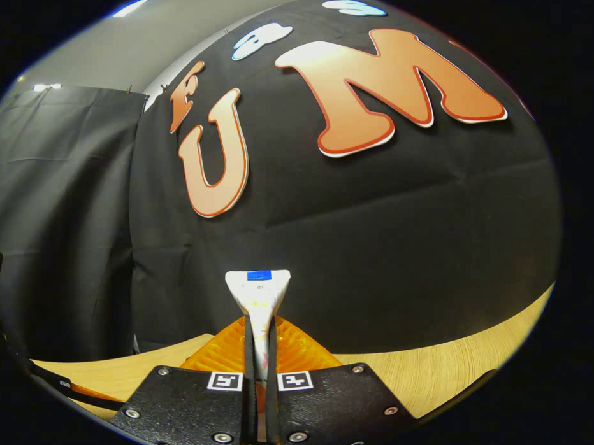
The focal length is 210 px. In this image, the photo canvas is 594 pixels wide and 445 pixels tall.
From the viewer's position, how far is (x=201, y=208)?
455 mm

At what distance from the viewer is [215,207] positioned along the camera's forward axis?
0.42 meters

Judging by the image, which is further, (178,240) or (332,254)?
(178,240)

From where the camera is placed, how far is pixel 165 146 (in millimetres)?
570

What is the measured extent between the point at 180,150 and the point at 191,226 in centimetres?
27.7

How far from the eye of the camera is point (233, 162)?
38.8cm

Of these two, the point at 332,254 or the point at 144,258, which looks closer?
the point at 332,254

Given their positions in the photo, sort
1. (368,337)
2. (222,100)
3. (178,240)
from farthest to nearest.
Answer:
(178,240), (222,100), (368,337)

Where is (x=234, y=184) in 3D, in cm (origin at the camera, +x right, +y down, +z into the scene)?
(-12.1, -8.7, 38.8)

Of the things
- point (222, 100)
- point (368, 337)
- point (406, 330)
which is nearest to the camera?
point (406, 330)

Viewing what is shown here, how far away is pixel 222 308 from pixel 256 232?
243 mm

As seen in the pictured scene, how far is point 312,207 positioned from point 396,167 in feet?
0.46

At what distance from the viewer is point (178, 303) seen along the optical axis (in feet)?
1.58

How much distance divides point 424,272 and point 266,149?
1.082ft

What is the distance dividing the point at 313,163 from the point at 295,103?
0.440ft

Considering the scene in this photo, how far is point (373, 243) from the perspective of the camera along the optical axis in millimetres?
259

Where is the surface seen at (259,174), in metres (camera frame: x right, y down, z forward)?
(-0.065, -0.099, 0.353)

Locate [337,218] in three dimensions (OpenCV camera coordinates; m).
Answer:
(0.057, -0.006, 0.284)

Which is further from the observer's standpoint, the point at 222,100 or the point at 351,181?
the point at 222,100

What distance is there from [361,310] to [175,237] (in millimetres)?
523

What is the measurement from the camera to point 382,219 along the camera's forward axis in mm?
251

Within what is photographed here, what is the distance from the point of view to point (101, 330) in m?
0.35

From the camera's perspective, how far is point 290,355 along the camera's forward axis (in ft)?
0.27
